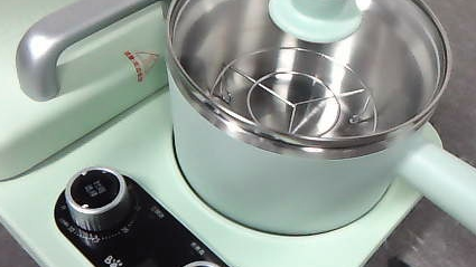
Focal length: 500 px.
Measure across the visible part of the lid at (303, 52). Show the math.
Real size ≈ 15.4 cm
Edge pixels: (169, 38), (449, 69)
Size in the image = √((449 − 169)² + (69 − 38)²) = 282 px
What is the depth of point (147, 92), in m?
0.351
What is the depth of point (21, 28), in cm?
33.9
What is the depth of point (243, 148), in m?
0.247
